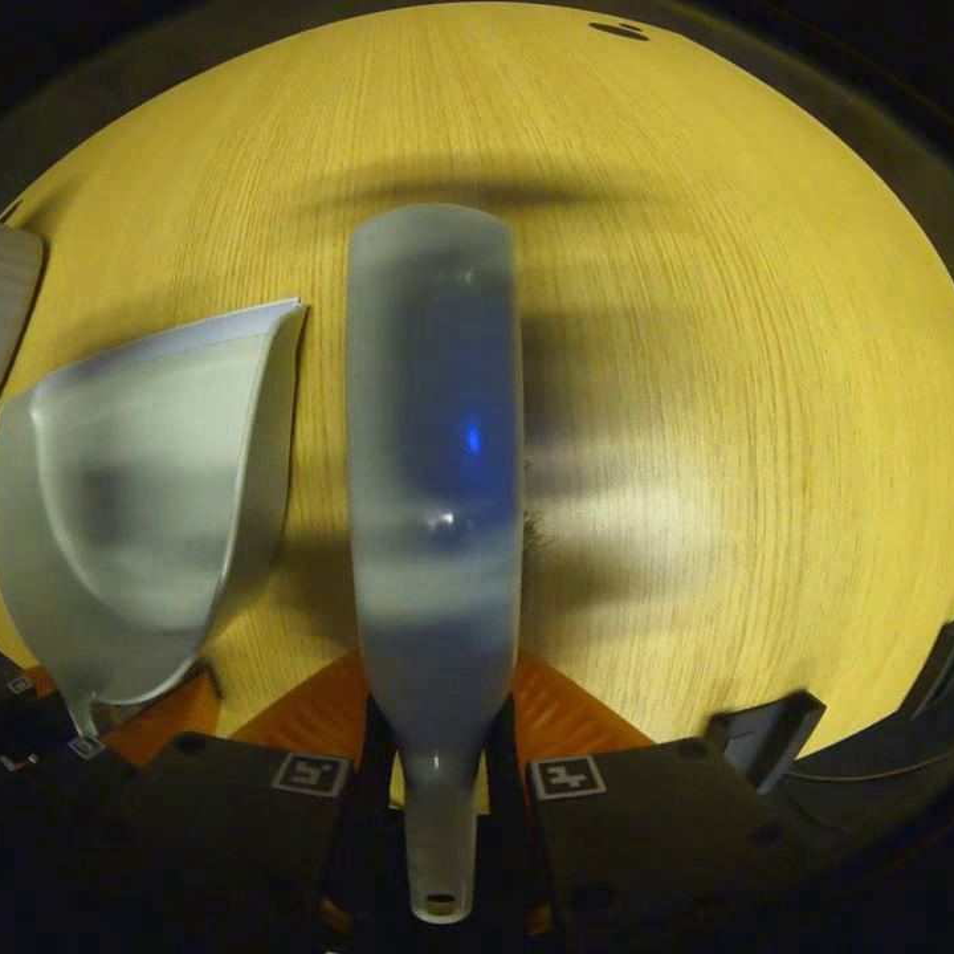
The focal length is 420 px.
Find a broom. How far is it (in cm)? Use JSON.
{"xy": [432, 436], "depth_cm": 8.7}
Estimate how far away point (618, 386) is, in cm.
11.8
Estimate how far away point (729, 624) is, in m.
0.125
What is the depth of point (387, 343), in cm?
8.5
